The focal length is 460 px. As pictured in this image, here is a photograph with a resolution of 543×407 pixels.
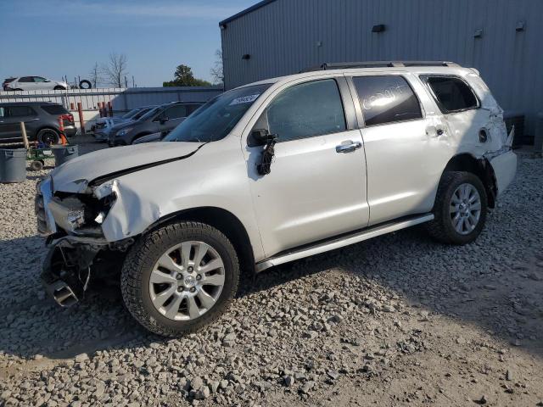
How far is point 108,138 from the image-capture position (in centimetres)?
1645

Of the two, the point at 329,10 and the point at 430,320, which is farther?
the point at 329,10

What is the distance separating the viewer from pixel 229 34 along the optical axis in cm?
2531

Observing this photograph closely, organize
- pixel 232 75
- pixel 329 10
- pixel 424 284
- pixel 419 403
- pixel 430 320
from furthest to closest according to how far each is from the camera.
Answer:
pixel 232 75, pixel 329 10, pixel 424 284, pixel 430 320, pixel 419 403

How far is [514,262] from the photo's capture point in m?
4.34

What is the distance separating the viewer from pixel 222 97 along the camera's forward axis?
14.7 ft

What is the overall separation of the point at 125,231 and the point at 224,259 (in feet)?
2.42

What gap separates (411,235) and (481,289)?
4.35ft

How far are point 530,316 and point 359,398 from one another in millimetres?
1614

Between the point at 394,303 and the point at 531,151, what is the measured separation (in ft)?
26.5

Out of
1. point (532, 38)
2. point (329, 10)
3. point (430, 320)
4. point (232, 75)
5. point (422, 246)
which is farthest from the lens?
point (232, 75)

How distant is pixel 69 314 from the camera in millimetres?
3801

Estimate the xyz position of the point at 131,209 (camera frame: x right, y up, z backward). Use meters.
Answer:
(-0.91, -0.04, -3.02)

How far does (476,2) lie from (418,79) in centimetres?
873

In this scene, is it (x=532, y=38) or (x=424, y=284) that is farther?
(x=532, y=38)

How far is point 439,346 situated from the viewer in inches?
121

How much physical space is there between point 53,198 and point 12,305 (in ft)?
3.92

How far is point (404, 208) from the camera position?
4277mm

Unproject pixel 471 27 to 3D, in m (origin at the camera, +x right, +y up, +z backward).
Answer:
(5.08, 4.47, -11.71)

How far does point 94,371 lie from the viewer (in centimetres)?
302

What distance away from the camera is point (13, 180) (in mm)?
9820

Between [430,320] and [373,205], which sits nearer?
[430,320]

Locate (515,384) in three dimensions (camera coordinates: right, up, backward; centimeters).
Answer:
(140, -104, -264)
